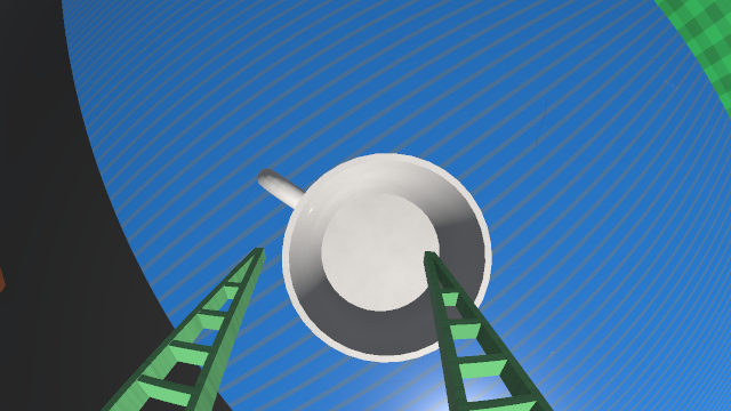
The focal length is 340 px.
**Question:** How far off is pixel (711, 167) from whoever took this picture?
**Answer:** 23.6 centimetres

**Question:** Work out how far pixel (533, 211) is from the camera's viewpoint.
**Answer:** 23.3 centimetres

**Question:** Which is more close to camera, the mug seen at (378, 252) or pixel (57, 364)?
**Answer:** the mug seen at (378, 252)

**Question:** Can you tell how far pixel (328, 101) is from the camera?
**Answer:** 24.5 centimetres

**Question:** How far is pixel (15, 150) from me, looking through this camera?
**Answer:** 110.0 centimetres

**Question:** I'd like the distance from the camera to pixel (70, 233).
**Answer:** 104.5 centimetres

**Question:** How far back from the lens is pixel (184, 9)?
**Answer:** 25.9 centimetres

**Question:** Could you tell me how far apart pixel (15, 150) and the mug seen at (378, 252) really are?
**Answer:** 213.6 centimetres

